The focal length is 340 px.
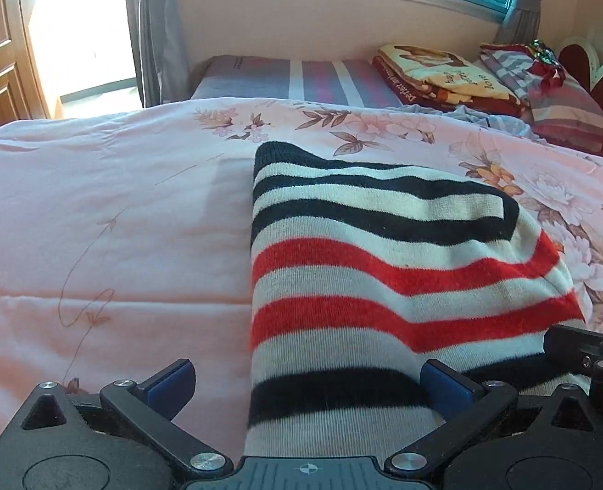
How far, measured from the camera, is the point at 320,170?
237 millimetres

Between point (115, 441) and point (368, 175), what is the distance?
0.22 meters

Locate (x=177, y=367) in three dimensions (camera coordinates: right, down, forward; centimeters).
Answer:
(-4.8, 4.6, 12.1)

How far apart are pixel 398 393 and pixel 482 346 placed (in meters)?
0.06

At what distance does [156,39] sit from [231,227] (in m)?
1.62

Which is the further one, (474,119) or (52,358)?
(474,119)

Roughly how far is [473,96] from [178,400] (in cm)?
135.2

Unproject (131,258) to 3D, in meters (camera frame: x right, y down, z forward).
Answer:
(-0.126, 0.008, 0.233)

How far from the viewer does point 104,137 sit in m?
0.36

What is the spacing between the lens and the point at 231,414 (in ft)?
0.53

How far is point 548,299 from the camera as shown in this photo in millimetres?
153

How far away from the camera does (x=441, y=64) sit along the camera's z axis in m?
1.27

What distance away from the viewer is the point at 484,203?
0.702ft

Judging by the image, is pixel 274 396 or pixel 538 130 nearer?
pixel 274 396

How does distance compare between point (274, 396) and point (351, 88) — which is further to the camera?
point (351, 88)

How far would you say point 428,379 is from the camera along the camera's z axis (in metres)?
0.12

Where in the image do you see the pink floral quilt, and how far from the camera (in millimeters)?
[80, 238], 244 millimeters

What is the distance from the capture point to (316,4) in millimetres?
1413
